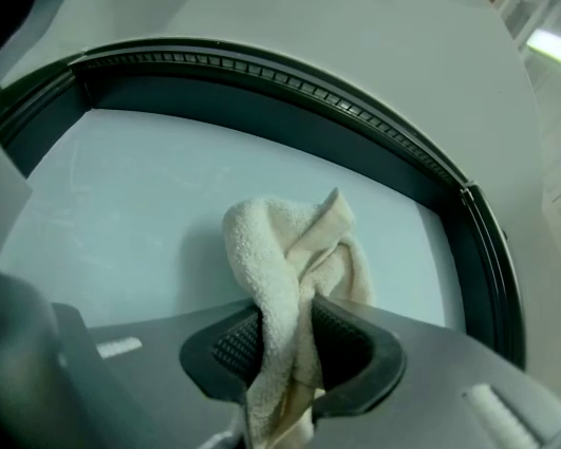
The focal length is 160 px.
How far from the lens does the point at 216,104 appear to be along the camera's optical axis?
0.17 meters

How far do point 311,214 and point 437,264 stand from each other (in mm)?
279

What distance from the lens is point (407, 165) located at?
7.85 inches

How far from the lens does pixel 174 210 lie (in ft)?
0.41

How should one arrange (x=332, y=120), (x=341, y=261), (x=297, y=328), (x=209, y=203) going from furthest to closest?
(x=332, y=120) > (x=209, y=203) > (x=341, y=261) > (x=297, y=328)

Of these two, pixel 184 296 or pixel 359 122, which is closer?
pixel 184 296

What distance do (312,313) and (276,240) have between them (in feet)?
0.18

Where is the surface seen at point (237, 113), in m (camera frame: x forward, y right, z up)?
(0.176, -0.058, 0.141)

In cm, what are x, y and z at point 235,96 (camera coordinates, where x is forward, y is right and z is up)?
(15.8, -5.8, 15.3)

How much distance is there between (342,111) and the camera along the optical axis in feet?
0.51

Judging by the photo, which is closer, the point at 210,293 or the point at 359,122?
the point at 210,293

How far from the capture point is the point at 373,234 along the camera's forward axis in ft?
0.60

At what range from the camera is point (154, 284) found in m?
0.10

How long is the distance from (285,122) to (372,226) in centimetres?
17.7

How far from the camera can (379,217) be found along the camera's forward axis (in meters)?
0.20

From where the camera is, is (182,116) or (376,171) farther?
(376,171)

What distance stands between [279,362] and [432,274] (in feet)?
0.88

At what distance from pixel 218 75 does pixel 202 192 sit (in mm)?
139

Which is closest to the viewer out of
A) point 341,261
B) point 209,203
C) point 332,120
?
point 341,261

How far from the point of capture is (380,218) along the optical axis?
0.20 metres

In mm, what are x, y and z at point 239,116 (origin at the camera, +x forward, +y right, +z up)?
(180, -56, 138)

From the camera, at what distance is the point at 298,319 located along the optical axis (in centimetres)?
8.8

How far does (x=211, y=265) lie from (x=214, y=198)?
61mm
